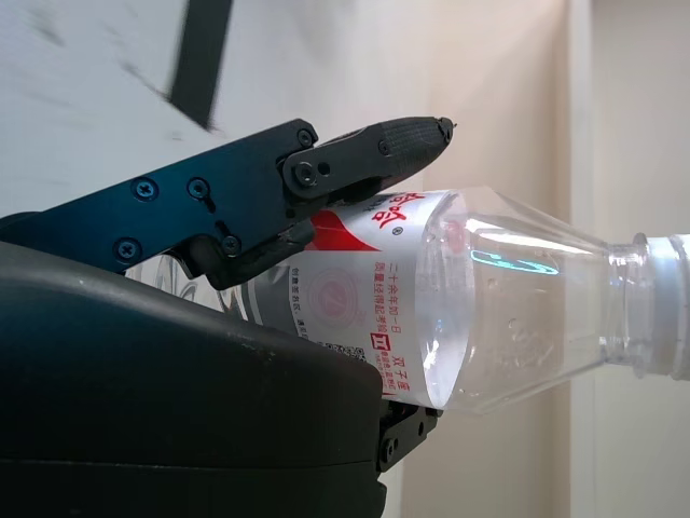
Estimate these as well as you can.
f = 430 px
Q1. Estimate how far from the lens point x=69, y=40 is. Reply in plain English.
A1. The distance between the lens and point x=69, y=40 is 13.5cm.

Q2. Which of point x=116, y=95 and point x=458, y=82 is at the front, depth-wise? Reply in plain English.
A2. For point x=116, y=95 versus point x=458, y=82, closer to the camera is point x=116, y=95.

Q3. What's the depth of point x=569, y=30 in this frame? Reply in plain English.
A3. The camera is separated from point x=569, y=30 by 67.3cm.

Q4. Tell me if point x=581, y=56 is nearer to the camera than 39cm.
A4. No

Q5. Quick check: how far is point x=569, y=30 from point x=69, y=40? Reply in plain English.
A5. Point x=569, y=30 and point x=69, y=40 sit about 75.5cm from each other.

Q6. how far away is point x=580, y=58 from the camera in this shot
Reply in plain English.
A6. Measured from the camera, point x=580, y=58 is 66.2cm away.

